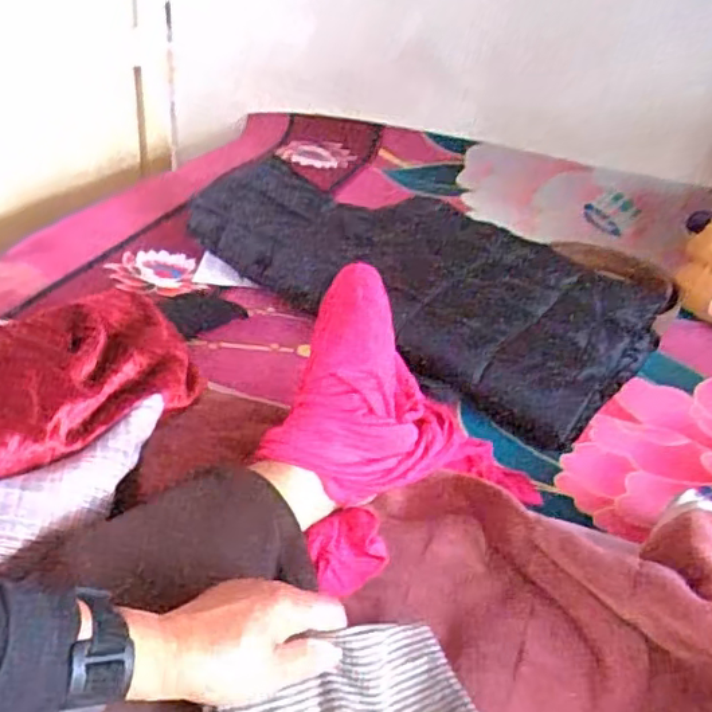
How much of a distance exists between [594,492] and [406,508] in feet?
0.700

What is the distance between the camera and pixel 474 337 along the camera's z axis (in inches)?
34.30

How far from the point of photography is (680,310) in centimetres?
107.3

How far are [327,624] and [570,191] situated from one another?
978 millimetres

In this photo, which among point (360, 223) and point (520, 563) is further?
point (360, 223)

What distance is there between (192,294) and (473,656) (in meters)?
0.629

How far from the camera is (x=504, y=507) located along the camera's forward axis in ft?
2.152

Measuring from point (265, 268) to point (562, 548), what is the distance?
583 millimetres

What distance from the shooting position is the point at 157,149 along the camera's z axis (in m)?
1.637

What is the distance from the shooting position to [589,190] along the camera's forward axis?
4.105 feet

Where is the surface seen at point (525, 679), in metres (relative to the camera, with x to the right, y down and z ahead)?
(0.124, 0.236, 0.547)

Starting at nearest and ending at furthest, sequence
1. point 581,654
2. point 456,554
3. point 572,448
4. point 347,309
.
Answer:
1. point 581,654
2. point 456,554
3. point 347,309
4. point 572,448

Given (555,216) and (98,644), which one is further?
(555,216)

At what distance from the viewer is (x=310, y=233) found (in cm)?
102.2

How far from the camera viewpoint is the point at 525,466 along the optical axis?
2.587ft

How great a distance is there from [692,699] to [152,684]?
376 mm

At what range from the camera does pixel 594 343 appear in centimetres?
87.1

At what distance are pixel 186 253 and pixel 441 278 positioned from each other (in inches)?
15.11

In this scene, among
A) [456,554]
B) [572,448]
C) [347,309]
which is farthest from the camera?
[572,448]

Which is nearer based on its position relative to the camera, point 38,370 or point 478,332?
point 38,370

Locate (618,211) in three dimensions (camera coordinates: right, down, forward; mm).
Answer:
(443, -243, 1262)

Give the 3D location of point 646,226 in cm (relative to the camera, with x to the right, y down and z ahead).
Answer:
(49.4, -22.0, 127.2)

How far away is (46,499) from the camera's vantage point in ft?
1.749
